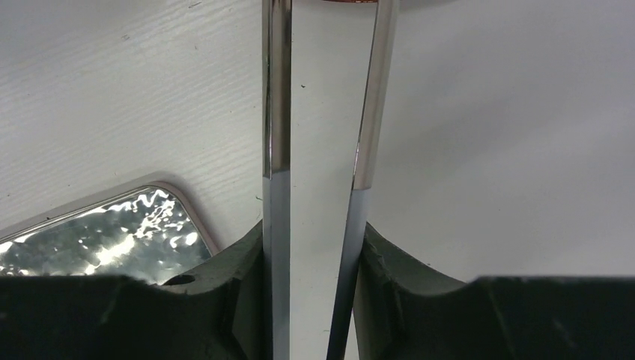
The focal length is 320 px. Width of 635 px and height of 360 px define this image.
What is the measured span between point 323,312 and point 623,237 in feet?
0.781

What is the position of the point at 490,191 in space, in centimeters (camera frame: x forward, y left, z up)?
(22.6, -12.3, -0.7)

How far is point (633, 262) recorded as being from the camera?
0.255 metres

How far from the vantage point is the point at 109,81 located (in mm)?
188

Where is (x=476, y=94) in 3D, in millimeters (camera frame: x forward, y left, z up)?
(197, -99, 53)

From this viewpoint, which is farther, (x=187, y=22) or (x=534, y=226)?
(x=534, y=226)

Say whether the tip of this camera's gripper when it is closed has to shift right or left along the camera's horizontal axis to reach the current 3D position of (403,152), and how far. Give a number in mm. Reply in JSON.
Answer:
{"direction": "right", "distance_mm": 59}

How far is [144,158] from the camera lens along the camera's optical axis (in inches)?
8.20

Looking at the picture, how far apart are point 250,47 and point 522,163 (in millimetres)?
191

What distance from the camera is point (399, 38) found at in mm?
184

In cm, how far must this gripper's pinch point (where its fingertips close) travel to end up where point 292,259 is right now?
10.5

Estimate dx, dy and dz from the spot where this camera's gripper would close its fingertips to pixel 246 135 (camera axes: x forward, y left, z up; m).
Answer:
(0.055, 0.042, 0.046)

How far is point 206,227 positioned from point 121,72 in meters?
0.111

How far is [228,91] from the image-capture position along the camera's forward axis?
7.59 inches

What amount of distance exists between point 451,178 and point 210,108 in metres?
0.164

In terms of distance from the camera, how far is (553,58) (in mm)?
190

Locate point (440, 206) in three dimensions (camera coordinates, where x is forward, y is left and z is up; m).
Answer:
(0.229, -0.089, -0.018)

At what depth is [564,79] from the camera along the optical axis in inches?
7.68

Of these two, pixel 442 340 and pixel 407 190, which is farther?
pixel 407 190

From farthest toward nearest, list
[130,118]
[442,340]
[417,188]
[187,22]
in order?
1. [417,188]
2. [130,118]
3. [187,22]
4. [442,340]

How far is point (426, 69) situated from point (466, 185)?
3.37 inches

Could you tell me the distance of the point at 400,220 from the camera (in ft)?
0.764

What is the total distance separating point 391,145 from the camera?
8.26 inches

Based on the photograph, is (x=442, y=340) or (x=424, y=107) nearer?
(x=442, y=340)

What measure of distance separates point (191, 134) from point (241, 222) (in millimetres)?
69

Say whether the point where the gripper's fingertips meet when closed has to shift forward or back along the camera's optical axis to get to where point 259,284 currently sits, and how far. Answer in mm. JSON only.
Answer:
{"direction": "back", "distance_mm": 58}

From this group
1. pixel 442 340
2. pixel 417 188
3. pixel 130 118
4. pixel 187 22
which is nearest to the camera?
pixel 442 340
